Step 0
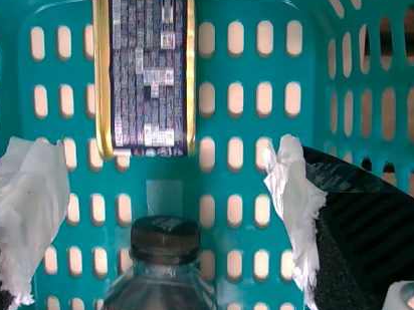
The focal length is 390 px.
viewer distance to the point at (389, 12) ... 165 millimeters
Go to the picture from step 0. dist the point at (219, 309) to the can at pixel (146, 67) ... 174 millimeters
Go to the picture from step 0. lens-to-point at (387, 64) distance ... 171 millimeters
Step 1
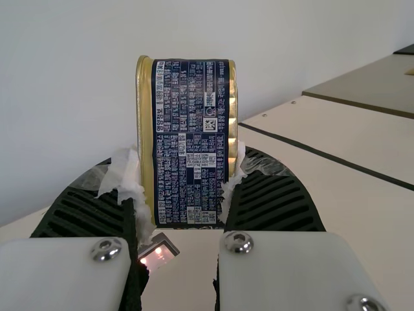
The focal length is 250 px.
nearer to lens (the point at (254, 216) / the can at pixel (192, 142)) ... the point at (254, 216)
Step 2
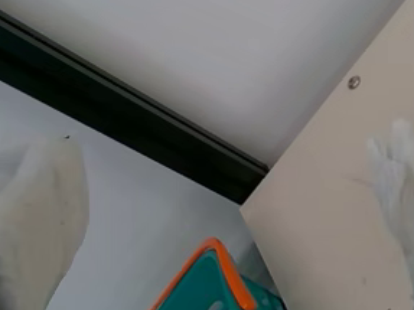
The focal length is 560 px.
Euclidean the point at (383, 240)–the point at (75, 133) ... 306 millimeters
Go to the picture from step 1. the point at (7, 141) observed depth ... 435 millimeters
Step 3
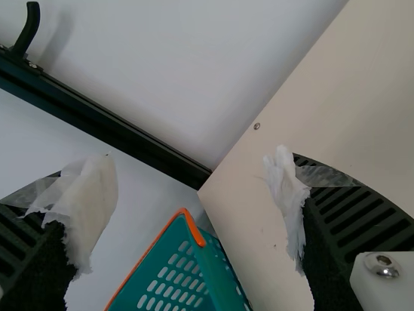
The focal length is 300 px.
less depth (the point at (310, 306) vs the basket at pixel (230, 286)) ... the point at (310, 306)
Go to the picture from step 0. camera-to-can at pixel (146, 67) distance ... 199 millimeters
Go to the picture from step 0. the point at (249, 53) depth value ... 247 millimeters
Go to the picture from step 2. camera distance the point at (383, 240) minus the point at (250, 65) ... -160 millimeters
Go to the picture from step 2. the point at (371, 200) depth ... 430 millimeters
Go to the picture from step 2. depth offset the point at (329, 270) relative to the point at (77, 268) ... -204 millimeters
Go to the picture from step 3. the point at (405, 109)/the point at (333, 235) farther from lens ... the point at (405, 109)
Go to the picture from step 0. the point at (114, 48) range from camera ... 198 millimeters
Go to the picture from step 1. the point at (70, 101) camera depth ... 473 millimeters
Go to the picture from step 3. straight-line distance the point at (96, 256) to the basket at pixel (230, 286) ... 396 millimeters
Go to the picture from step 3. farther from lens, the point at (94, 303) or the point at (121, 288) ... the point at (94, 303)
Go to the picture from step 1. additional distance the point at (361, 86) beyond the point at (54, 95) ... 389 millimeters
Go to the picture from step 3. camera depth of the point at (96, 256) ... 644 millimeters
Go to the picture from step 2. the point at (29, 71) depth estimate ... 481 millimeters
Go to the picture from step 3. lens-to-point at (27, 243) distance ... 85 millimeters
